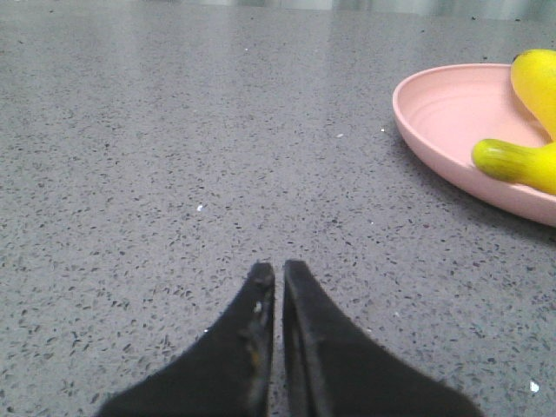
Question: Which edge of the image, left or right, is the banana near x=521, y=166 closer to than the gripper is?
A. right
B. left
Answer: A. right

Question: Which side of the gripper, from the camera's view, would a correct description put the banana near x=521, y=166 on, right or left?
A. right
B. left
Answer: A. right

